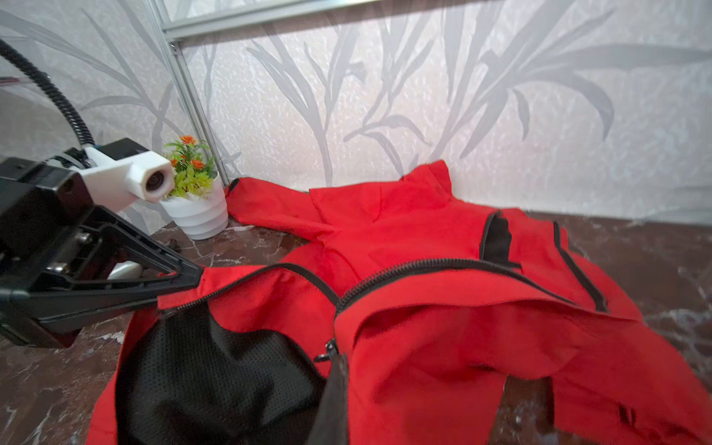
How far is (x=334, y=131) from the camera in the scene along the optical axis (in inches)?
25.07

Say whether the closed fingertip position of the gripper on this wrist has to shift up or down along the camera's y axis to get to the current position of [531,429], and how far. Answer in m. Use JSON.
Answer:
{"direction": "down", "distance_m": 0.131}

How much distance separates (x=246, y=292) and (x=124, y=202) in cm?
13.1

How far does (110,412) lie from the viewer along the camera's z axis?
0.598ft

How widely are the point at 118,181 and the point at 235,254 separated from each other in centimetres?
32.8

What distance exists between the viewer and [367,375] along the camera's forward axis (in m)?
0.12

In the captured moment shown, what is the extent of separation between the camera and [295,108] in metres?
0.64

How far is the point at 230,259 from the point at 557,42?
68.7 centimetres

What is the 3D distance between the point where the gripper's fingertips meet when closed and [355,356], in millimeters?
26

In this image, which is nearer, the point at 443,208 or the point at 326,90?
the point at 443,208

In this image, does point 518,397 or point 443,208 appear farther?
point 443,208

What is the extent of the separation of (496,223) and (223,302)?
40.5cm

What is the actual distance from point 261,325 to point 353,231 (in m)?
0.23

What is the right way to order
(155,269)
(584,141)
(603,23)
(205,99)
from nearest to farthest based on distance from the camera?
(155,269) → (603,23) → (584,141) → (205,99)

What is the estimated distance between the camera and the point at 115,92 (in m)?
0.57

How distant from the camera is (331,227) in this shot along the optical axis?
0.43 meters

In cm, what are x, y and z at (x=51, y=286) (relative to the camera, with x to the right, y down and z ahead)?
(-15.9, 3.1, 13.4)

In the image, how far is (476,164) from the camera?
55.7 centimetres

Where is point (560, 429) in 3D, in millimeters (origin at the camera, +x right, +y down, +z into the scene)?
(198, 177, 231)

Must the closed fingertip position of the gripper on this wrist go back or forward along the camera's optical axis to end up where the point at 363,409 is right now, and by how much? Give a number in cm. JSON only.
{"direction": "back", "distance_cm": 2.8}

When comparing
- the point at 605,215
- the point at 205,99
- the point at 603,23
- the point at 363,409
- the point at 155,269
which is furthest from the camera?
the point at 205,99

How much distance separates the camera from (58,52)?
48.7cm

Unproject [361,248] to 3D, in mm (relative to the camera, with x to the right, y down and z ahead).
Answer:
(22, 34, 381)

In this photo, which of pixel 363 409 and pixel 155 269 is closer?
pixel 363 409

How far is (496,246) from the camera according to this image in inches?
14.62

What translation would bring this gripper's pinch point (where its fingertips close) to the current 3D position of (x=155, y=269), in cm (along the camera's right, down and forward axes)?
(-13.5, -2.0, 8.4)

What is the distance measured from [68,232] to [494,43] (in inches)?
23.86
